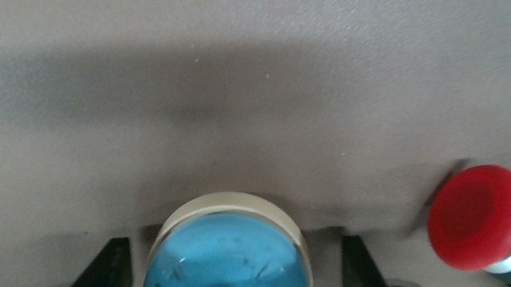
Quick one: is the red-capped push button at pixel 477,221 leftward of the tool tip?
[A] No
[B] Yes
[A]
